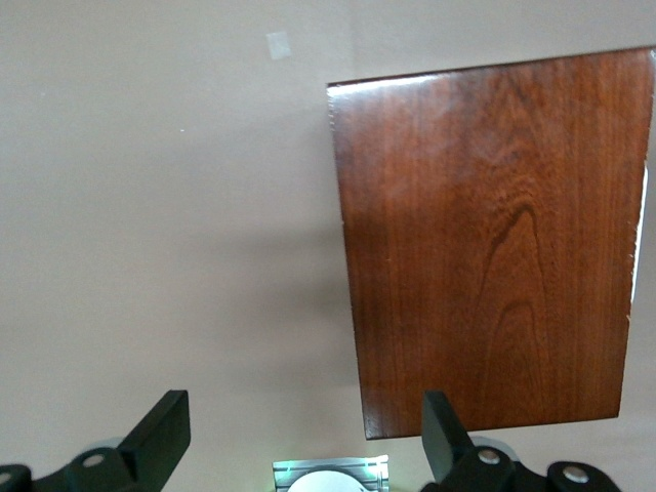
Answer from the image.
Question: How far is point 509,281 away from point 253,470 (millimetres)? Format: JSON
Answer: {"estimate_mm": 556}

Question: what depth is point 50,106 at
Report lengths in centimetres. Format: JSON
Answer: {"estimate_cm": 51.3}

